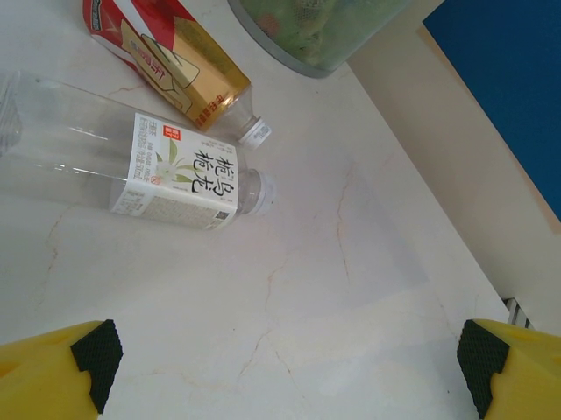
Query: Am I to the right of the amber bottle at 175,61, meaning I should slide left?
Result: Yes.
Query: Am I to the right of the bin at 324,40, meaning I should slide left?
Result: No.
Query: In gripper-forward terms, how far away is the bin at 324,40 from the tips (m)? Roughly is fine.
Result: Approx. 0.44 m.
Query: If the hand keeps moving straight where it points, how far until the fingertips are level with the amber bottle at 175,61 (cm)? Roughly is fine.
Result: Approx. 23 cm.
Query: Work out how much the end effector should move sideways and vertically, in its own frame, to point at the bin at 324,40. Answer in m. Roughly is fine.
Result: 0.05 m to the right, 0.08 m up.
